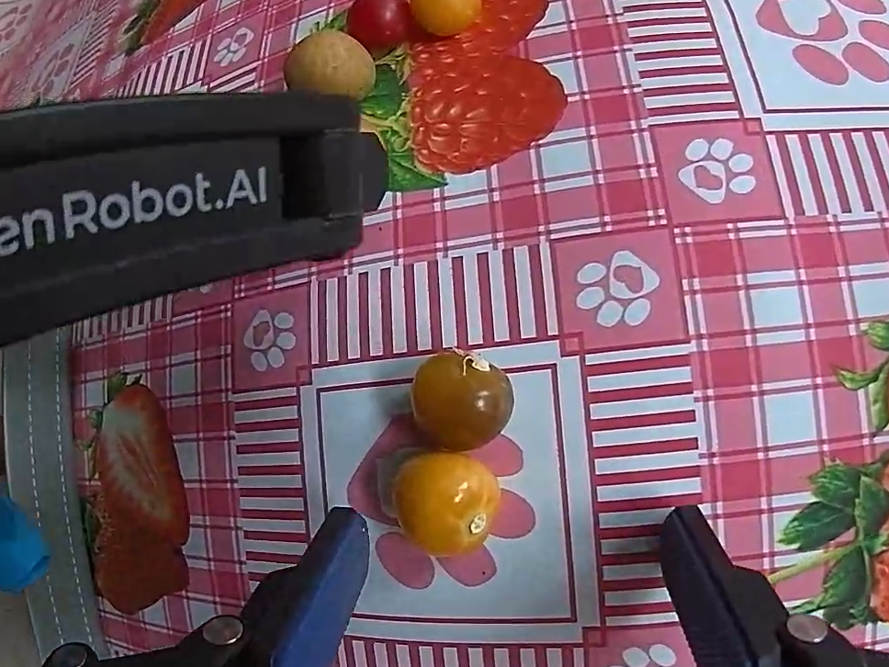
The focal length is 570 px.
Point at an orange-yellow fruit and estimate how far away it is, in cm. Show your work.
Pixel: (445, 502)
Opposite edges: (394, 503), (499, 503)
Span in the image = 499 − 394 = 105 px
Actual span ≈ 2.3 cm
Distance from the camera = focal length × actual span / span in the image = 570 × 2.3 / 105 = 12.5 cm
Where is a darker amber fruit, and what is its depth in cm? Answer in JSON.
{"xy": [462, 401], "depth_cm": 11.9}
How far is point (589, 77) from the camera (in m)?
0.139
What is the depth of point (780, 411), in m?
0.120
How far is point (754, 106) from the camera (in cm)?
12.8
